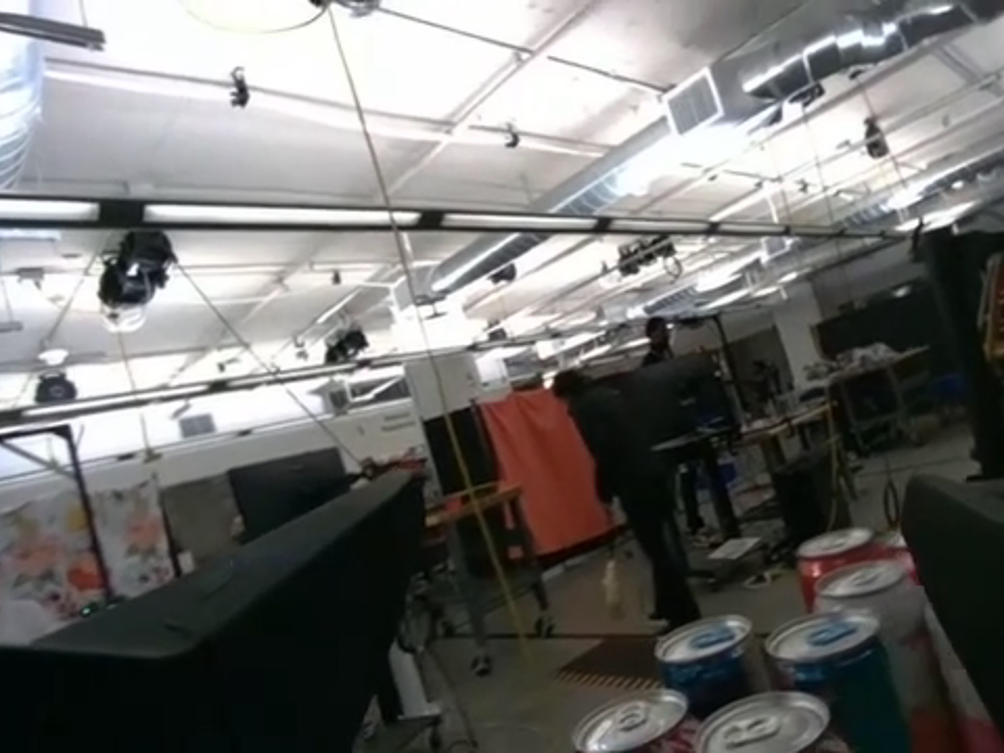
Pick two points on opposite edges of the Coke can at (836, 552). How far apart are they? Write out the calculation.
Actual size: about 6.2 cm
Edges: (800, 582), (865, 529)
Size in pixels = sqrt((865 - 800)^2 + (582 - 529)^2) = 84 px
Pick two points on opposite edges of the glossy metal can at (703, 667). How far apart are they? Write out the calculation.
Actual size: about 4.8 cm
Edges: (668, 686), (755, 642)
Size in pixels = sqrt((755 - 668)^2 + (686 - 642)^2) = 97 px
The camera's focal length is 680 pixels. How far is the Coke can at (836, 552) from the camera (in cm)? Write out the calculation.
Distance from the camera = focal length * actual size / size in pixels = 680 * 6.2 / 84 = 50.2 cm
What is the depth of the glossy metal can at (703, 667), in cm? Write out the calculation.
Distance from the camera = focal length * actual size / size in pixels = 680 * 4.8 / 97 = 33.6 cm
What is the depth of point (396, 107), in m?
3.360
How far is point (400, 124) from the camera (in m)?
3.472
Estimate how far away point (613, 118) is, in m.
4.067
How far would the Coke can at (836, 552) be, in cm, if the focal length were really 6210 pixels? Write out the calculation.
Distance from the camera = focal length * actual size / size in pixels = 6210 * 6.2 / 84 = 458.4 cm
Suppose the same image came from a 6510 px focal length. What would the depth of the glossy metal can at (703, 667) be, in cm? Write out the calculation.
Distance from the camera = focal length * actual size / size in pixels = 6510 * 4.8 / 97 = 322.1 cm
